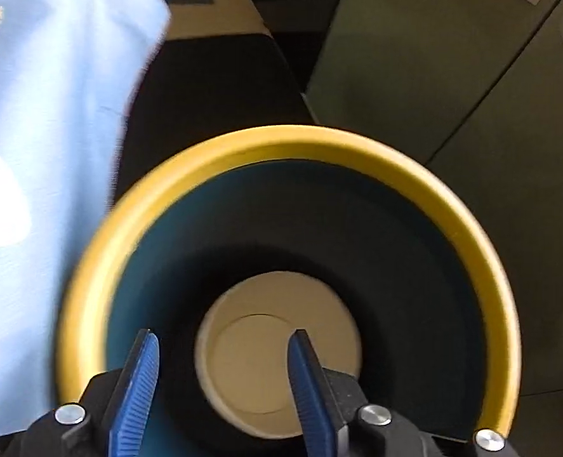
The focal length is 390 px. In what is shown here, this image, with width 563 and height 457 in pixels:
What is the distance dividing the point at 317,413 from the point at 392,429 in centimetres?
1.8

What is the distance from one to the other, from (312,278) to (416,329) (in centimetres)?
9.1

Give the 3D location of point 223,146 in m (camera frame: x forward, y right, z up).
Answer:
(0.193, -0.029, 0.042)

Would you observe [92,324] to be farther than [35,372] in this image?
Yes

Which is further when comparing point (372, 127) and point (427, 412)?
point (372, 127)

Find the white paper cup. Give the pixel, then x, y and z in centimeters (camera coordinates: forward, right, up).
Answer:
[277, 354], at (29.2, -0.2, -9.7)

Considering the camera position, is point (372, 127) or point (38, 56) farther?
point (372, 127)

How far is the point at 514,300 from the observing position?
1.606 ft

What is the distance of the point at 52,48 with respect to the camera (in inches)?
5.97

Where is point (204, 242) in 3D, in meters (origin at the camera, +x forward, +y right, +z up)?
(0.236, -0.047, -0.008)

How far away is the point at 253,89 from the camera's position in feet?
3.52

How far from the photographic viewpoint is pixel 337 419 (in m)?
0.08

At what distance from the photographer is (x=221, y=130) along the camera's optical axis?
3.236 feet

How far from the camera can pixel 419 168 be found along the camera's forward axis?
21.8 cm

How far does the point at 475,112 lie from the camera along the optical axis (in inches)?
19.79

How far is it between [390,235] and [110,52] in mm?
230

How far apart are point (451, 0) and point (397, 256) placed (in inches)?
17.84

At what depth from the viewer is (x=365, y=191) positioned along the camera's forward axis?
23.1cm
